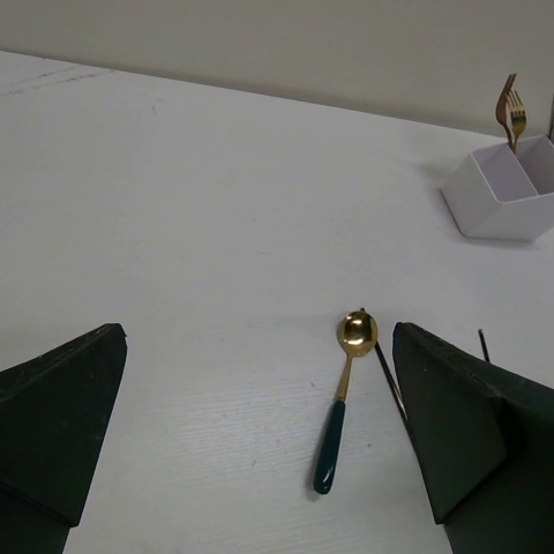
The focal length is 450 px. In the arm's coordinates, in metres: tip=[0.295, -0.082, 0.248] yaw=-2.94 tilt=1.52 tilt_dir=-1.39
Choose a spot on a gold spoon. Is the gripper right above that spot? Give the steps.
Gold spoon: at (356, 331)
Going straight down, the gripper lands at: (162, 484)
Gap right in the image ≈ 0.170 m
Gap up in the image ≈ 0.153 m
Image right, in the arm's axes = (cos(yaw), sin(yaw)) = (cos(-2.94), sin(-2.94)) = (-0.980, -0.200)
Image up, in the arm's axes = (-sin(yaw), cos(yaw)) = (0.200, -0.980)
Move = gap right × image right + gap up × image up = 0.170 × (-0.980, -0.200) + 0.153 × (0.200, -0.980) = (-0.136, -0.184) m
Goal = tip + move = (0.295, -0.082) + (-0.136, -0.184) = (0.159, -0.266) m
Distance to move = √((-0.136)² + (-0.184)²) = 0.229 m
Lined up (within 0.02 m)? 0.229 ≥ 0.02, so no
